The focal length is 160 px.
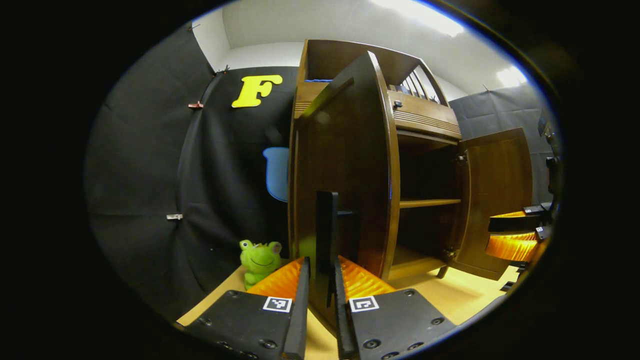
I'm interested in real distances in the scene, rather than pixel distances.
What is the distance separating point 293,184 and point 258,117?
0.634m

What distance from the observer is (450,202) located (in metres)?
0.383

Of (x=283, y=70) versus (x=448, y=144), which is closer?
(x=448, y=144)

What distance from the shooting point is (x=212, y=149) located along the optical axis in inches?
27.89

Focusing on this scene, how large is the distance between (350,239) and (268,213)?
68.6 centimetres

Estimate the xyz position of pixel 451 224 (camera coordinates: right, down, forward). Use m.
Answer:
(0.488, 0.176, 0.418)

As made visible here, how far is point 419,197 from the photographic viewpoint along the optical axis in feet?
1.814

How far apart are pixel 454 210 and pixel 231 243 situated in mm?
1056

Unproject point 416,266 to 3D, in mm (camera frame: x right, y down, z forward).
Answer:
(371, 363, 443)

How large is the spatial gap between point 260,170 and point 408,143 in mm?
677

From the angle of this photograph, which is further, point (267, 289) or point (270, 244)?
point (270, 244)

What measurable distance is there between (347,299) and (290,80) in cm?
115.8

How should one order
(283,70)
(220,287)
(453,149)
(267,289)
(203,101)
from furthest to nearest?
1. (283,70)
2. (203,101)
3. (453,149)
4. (220,287)
5. (267,289)

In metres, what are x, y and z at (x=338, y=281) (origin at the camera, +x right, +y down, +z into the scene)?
(0.013, 0.074, 0.085)

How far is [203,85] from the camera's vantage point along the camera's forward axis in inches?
25.68

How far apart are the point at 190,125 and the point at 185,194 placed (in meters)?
0.439

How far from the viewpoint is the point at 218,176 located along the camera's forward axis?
2.342 ft

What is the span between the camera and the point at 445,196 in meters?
0.470

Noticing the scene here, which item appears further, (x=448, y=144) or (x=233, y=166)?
(x=233, y=166)

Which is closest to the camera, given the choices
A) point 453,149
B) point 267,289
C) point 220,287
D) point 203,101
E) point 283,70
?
point 267,289

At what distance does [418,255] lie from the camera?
53.4 centimetres

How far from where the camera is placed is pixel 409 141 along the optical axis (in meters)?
0.459

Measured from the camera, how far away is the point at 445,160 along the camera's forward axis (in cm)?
46.7
